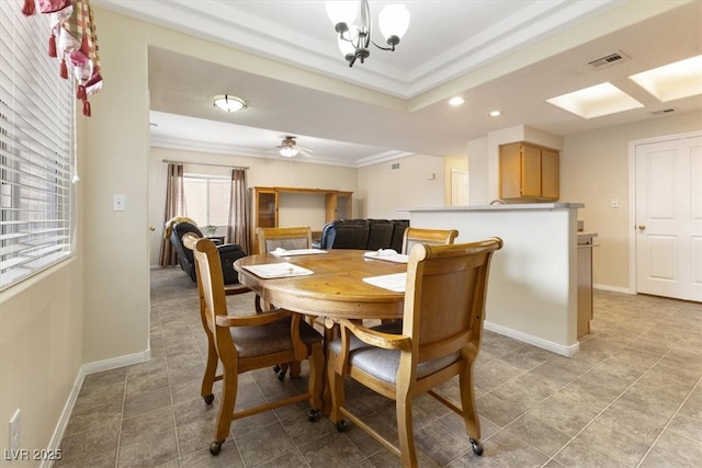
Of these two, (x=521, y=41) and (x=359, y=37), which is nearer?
(x=359, y=37)

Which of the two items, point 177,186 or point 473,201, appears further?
point 177,186

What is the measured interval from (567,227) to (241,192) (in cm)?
590

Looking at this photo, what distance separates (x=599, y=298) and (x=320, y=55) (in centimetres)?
431

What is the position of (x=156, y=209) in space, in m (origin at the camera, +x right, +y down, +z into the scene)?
(-3.73, -0.46, 5.77)

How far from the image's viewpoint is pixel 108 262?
6.45 ft

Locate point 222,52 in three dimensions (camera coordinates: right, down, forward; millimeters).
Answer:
(-1027, -1451, 2398)

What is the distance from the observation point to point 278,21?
95.8 inches

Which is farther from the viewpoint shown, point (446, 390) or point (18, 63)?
point (446, 390)

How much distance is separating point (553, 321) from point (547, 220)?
753mm

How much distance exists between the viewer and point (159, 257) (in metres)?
5.81

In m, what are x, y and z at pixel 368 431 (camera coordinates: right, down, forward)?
(0.07, 0.79, 1.21)

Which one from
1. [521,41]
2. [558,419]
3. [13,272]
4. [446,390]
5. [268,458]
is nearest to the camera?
[13,272]

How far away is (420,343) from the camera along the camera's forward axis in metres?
1.04

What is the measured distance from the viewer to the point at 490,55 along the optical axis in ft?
8.56

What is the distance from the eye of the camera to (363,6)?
72.4 inches

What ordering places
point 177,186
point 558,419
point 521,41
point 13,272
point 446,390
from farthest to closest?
1. point 177,186
2. point 521,41
3. point 446,390
4. point 558,419
5. point 13,272

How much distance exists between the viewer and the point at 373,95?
3.24 meters

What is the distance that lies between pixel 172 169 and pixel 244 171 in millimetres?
1339

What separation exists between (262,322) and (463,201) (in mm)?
5906

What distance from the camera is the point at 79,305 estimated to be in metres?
1.78

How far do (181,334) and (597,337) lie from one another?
3507 mm

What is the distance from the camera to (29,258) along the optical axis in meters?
1.04
